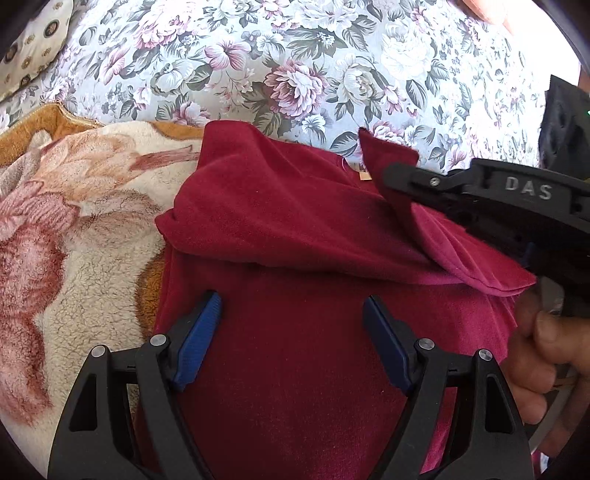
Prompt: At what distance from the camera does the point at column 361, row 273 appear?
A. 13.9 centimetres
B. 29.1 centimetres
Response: A

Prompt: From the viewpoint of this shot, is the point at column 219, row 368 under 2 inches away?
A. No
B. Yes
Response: A

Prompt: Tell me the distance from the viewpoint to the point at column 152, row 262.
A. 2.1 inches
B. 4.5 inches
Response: B

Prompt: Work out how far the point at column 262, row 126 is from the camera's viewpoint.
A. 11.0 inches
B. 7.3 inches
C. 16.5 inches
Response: A

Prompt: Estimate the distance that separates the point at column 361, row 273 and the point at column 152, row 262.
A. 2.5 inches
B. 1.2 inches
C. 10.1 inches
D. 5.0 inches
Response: D

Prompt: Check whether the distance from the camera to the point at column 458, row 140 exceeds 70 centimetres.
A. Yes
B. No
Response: B

